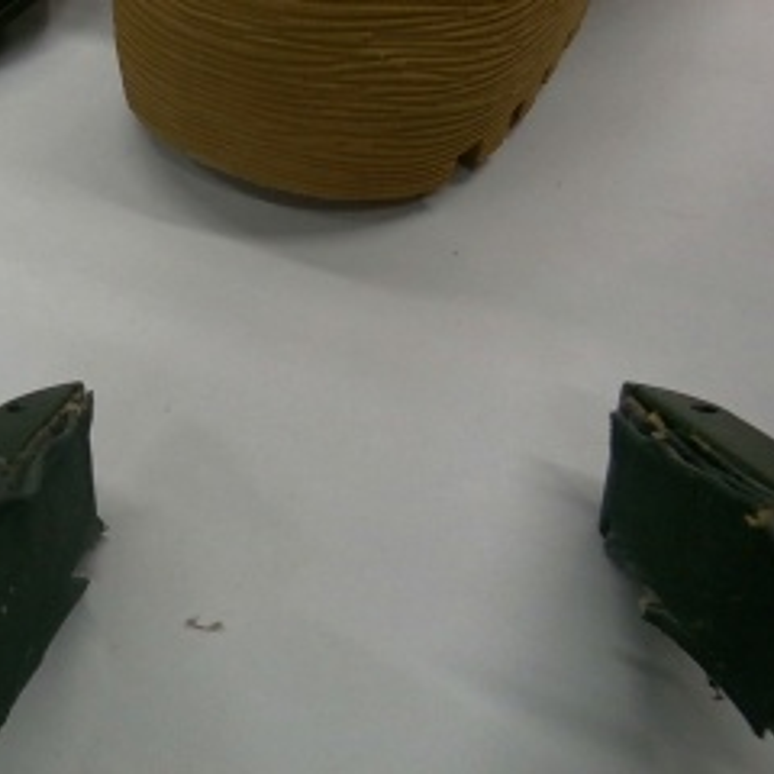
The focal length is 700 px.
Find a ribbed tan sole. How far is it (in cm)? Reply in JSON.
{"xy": [330, 98], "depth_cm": 11.8}
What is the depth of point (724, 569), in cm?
6.8
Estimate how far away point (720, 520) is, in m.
0.07
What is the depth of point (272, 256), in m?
0.14
